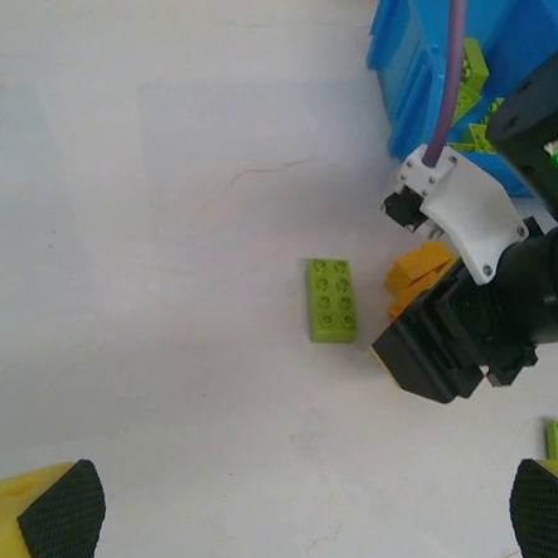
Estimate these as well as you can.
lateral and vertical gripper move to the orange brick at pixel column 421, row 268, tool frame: Right 0.092 m / down 0.071 m.
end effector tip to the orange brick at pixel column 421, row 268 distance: 0.310 m.
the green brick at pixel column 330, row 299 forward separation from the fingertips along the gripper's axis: 0.263 m.
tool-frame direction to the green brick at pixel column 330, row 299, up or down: Down.
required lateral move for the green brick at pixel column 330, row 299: Right.
